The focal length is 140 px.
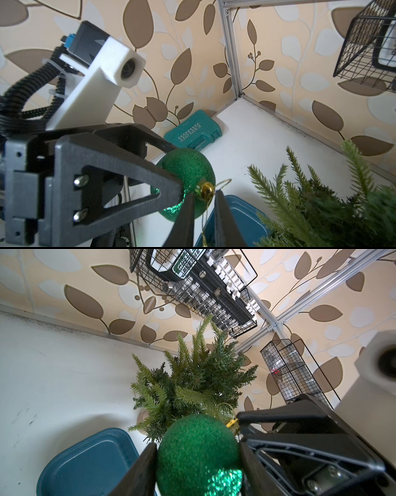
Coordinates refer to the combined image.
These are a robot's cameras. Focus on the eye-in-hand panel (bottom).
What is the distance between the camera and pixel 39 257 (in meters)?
0.316

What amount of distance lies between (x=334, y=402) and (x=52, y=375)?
0.963 metres

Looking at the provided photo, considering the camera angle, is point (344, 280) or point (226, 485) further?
point (344, 280)

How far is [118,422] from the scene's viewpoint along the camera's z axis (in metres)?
0.417

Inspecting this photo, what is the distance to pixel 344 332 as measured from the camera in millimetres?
567

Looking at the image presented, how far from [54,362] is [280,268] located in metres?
0.775

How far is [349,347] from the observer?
0.551 m

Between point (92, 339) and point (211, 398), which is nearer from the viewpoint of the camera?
point (211, 398)

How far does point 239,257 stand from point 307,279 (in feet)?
1.180

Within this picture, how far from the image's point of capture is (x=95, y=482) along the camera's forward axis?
32.8cm

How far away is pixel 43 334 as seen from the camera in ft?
1.282

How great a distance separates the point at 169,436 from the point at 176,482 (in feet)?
0.070

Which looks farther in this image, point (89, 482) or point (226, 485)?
point (89, 482)

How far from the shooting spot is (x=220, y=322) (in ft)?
1.340

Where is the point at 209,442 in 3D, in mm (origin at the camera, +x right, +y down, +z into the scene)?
(6, 36, 75)

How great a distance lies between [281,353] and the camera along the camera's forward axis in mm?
700

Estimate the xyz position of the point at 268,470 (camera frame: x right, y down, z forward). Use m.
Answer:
(0.061, 0.080, 0.120)
